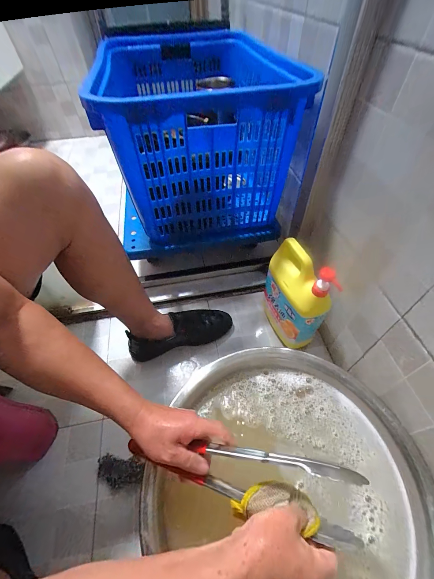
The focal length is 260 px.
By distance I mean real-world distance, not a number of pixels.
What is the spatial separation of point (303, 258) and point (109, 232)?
1.275 feet

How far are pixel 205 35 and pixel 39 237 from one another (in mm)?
699

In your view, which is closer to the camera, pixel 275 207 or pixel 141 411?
pixel 141 411

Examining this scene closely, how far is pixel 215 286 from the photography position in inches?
31.81

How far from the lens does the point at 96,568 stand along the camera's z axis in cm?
25.8

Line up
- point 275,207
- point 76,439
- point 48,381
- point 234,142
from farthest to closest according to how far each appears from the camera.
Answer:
1. point 275,207
2. point 76,439
3. point 234,142
4. point 48,381

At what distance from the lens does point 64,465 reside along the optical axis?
55.3 centimetres

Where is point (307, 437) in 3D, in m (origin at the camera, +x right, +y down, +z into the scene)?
(0.171, 0.279, 0.486)

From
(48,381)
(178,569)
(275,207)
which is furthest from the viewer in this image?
(275,207)

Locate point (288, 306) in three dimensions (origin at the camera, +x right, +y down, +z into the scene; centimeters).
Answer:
(16.5, 3.9, 59.6)

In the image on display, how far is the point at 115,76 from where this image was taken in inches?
32.82

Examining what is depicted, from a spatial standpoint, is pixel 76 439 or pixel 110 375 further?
pixel 76 439

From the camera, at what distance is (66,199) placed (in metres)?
0.393

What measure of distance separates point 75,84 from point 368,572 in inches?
72.24

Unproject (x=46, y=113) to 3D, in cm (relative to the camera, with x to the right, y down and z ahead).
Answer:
(-86.9, -89.8, 131.4)

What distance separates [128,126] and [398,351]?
24.37 inches

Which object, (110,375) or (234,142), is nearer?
(110,375)

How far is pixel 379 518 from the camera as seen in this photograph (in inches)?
16.08

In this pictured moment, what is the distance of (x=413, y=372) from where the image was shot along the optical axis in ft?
1.391

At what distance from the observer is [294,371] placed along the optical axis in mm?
548

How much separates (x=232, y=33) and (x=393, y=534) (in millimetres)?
1157

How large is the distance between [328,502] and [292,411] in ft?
0.477

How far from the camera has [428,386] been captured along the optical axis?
401mm
